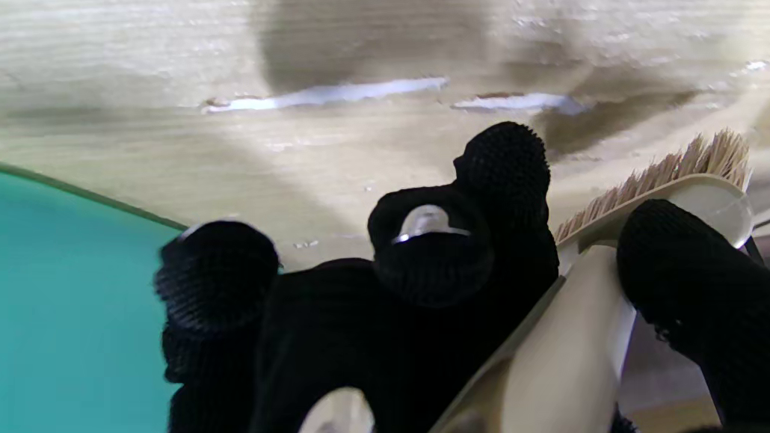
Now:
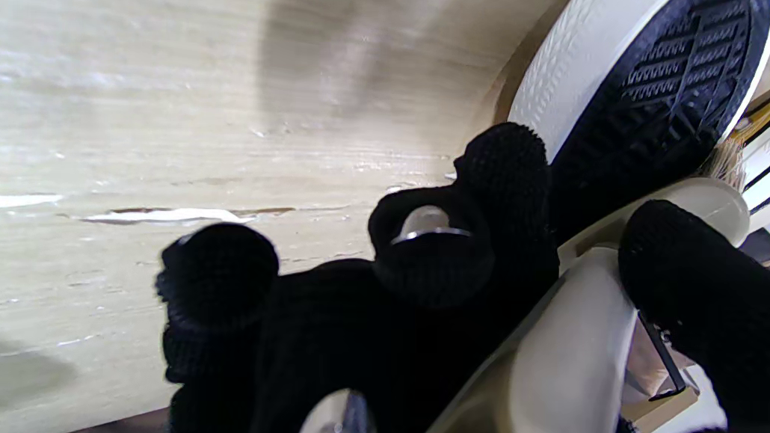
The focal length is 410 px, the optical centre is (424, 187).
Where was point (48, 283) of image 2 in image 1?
[391, 173]
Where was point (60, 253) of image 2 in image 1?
[413, 143]
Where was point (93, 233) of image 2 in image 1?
[446, 121]
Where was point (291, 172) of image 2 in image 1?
[665, 40]
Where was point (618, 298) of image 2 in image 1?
on the gripper
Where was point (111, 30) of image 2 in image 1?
out of view
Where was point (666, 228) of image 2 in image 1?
on the gripper
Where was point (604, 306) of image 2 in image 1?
on the gripper
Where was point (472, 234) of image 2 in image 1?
on the gripper
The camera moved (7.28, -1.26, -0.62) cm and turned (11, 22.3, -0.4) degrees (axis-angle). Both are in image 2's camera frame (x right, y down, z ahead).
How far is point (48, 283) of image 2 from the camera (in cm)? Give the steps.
Same point in image 1: (391, 173)
Lens distortion: small
With the camera's turn undone = (391, 173) rotated by (-11, -22.3, 0.4) degrees = (214, 256)
Shift in x = 214 - 48 = 166 px
Pixels from centre = 214 - 424 = -210 px
Depth = (focal length × move right - pixels from centre × move ahead) / shift = (410 × 7.28 - (-210) × (-0.62)) / 166 = (2984.8 - 130.2) / 166 = 2854.6 / 166 = 17.2 cm
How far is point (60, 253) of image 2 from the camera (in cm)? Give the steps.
Same point in image 1: (413, 143)
Lens distortion: small
With the camera's turn undone = (413, 143) rotated by (-11, -22.3, 0.4) degrees = (243, 222)
Shift in x = 243 - 60 = 183 px
Pixels from centre = 243 - 424 = -181 px
Depth = (focal length × move right - pixels from centre × move ahead) / shift = (410 × 7.28 - (-181) × (-0.62)) / 183 = (2984.8 - 112.22) / 183 = 2872.58 / 183 = 15.7 cm
